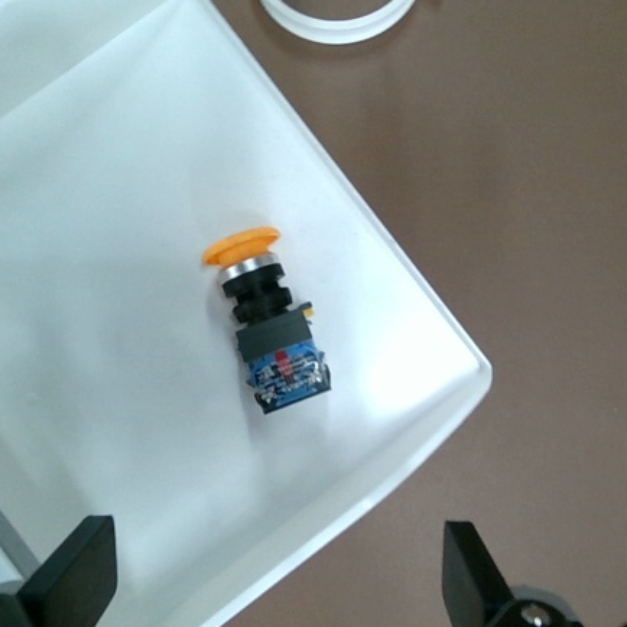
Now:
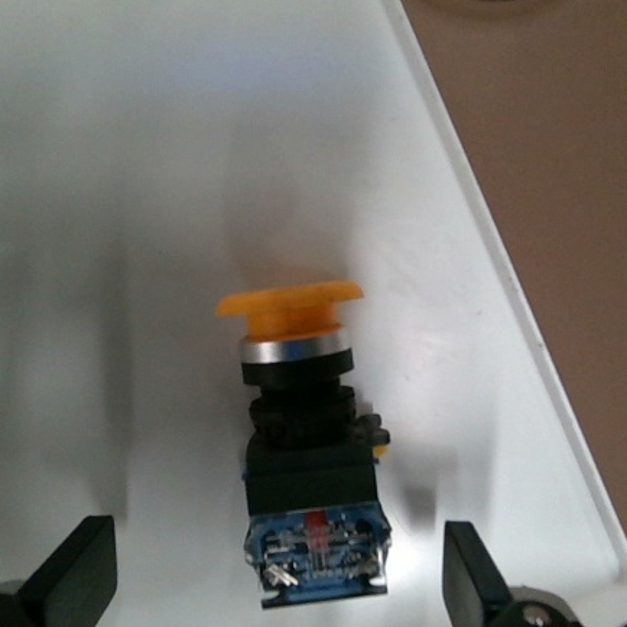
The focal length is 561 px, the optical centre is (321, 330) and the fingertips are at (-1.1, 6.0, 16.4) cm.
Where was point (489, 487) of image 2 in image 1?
[383, 330]
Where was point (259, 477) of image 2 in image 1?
[244, 340]
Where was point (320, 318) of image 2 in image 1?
[258, 248]
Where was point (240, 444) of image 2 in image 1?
[233, 341]
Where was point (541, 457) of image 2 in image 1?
[410, 306]
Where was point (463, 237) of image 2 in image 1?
[334, 194]
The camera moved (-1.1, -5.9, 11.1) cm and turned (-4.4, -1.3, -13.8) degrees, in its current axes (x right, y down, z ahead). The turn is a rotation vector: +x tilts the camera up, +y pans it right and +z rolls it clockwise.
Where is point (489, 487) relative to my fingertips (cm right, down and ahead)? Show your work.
Same point in image 1: (383, 330)
Lens distortion: small
Without the rotation = (383, 330) rotated by (4.4, 1.3, 13.8) degrees = (399, 304)
Shift in y = 304 − 487 = -183 px
Pixels from centre = 304 − 330 = -26 px
Depth = (focal length × move down − pixels from centre × move ahead) / shift = (561 × (-5.9) − (-26) × 11.1) / (-183) = (-3309.9 − (-288.6)) / (-183) = -3021.3 / (-183) = 16.5 cm
Right of the camera = (x − centre x) × depth / focal length = (489 − 321) × 16.5 / 561 = 4.9 cm
Down from the camera = (y − centre y) × depth / focal length = (487 − 330) × 16.5 / 561 = 4.6 cm
From the fingertips = (right, down, depth) − fingertips = (4.9, 4.6, 16.5) − (-1.1, 6.0, 16.4) = (6.0, -1.4, 0.1) cm
Between the fingers? no
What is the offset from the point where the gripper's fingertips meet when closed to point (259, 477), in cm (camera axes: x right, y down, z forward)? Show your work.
Same point in image 1: (244, 340)
Lens distortion: small
Without the rotation = (244, 340) rotated by (4.4, 1.3, 13.8) degrees = (262, 280)
Shift in y = 280 − 477 = -197 px
Pixels from centre = 280 − 330 = -50 px
Depth = (focal length × move down − pixels from centre × move ahead) / shift = (561 × (-5.9) − (-50) × 11.1) / (-197) = (-3309.9 − (-555)) / (-197) = -2754.9 / (-197) = 14.0 cm
Right of the camera = (x − centre x) × depth / focal length = (259 − 321) × 14.0 / 561 = -1.5 cm
Down from the camera = (y − centre y) × depth / focal length = (477 − 330) × 14.0 / 561 = 3.7 cm
From the fingertips = (right, down, depth) − fingertips = (-1.5, 3.7, 14.0) − (-1.1, 6.0, 16.4) = (-0.4, -2.3, -2.4) cm
Between the fingers? no
